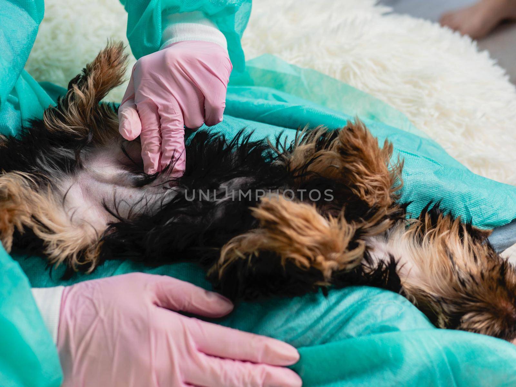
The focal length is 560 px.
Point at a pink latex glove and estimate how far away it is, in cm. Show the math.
Location: (174, 99)
Edges: (144, 168), (210, 42)
Size in pixels = sqrt((210 - 144)^2 + (168 - 42)^2) = 142 px
Real size: about 14.5 cm
Depth = focal length * real size / size in pixels = 560 * 14.5 / 142 = 57.2 cm
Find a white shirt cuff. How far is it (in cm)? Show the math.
Location: (191, 29)
Edges: (164, 27), (223, 34)
Size in pixels = sqrt((223 - 164)^2 + (34 - 27)^2) = 59 px
Real size: about 6.8 cm
Depth = focal length * real size / size in pixels = 560 * 6.8 / 59 = 64.5 cm
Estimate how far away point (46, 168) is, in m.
0.561
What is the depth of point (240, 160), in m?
0.575
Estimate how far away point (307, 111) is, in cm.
71.6
